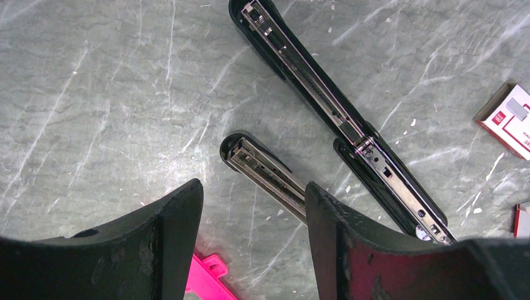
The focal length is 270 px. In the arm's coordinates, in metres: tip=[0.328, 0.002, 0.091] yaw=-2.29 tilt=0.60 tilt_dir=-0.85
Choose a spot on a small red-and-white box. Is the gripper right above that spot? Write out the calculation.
Small red-and-white box: pixel (503, 117)
Where the gripper would land: (249, 151)
Gap right in the image ~ 0.219 m
Gap up in the image ~ 0.023 m
Image right, in the arm's axes = (cos(yaw), sin(yaw)) = (cos(-2.29), sin(-2.29)) = (-0.659, -0.752)
Image up, in the arm's axes = (-sin(yaw), cos(yaw)) = (0.752, -0.659)
Move = gap right * image right + gap up * image up = 0.219 * (-0.659, -0.752) + 0.023 * (0.752, -0.659) = (-0.127, -0.180) m
Goal = tip + move = (0.328, 0.002) + (-0.127, -0.180) = (0.201, -0.178) m
Length of the move = sqrt((-0.127)**2 + (-0.180)**2) = 0.220 m
Lined up (within 0.02 m)? 0.220 >= 0.02, so no
